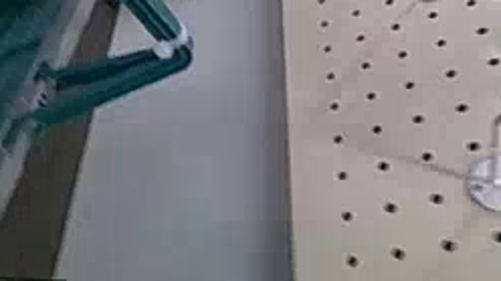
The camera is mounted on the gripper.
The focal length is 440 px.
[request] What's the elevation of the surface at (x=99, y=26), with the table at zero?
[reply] Its height is 2.0 cm.
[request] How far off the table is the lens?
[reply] The camera is at 29.7 cm.
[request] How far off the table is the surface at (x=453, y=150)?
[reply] Its height is 2.8 cm.
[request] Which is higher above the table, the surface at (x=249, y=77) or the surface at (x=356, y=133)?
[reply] The surface at (x=356, y=133) is higher.
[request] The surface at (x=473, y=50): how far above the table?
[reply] It's 2.7 cm up.
